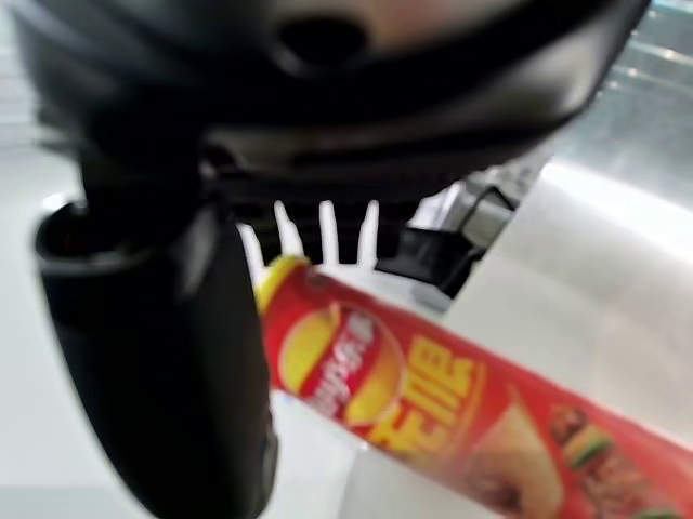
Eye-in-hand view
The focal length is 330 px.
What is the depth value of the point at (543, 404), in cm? 10.2cm
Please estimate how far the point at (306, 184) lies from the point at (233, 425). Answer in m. 0.055m
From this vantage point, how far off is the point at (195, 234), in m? 0.059m
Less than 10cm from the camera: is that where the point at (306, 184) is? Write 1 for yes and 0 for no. 1
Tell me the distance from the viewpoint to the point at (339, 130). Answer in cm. 5.3cm
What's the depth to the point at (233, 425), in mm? 73mm
